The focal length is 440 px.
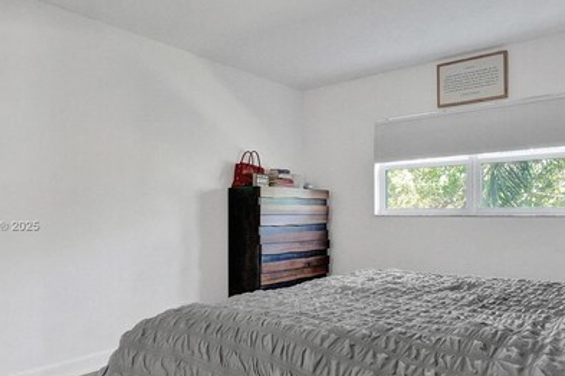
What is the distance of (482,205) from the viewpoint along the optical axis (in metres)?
3.73

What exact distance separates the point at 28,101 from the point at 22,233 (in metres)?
0.86

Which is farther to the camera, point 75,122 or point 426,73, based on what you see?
point 426,73

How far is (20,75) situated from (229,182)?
1.82 meters

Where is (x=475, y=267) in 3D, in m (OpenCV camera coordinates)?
(1.66, 0.69, 3.60)

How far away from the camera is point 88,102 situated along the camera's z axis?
131 inches

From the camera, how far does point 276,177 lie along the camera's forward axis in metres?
4.37

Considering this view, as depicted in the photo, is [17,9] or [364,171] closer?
[17,9]

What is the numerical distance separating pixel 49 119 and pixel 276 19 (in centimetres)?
172

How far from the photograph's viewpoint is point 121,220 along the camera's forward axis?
345 cm

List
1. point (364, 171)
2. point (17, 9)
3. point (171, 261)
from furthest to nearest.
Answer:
1. point (364, 171)
2. point (171, 261)
3. point (17, 9)

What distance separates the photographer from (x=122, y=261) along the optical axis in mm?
3426

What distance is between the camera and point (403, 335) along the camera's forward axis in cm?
126

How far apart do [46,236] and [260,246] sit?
5.32 ft

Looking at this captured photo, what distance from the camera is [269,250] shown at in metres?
3.93

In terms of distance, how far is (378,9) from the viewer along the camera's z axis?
3083 millimetres

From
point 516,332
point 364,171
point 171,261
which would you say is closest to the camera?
point 516,332

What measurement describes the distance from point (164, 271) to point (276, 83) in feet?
7.57

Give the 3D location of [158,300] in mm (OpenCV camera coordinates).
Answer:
(-1010, 942, 3627)

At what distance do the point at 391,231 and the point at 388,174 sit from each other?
23.8 inches

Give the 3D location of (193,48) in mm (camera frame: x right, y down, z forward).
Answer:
(-737, -1171, 3896)

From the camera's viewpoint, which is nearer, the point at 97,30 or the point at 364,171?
the point at 97,30

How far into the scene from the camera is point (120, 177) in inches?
137
